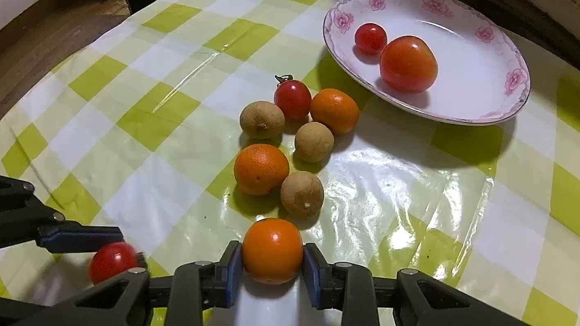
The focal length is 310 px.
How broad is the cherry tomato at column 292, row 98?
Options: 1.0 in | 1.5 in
1.0 in

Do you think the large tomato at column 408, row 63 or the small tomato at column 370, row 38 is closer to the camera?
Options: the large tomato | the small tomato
the large tomato

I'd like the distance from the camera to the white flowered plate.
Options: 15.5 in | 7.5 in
7.5 in

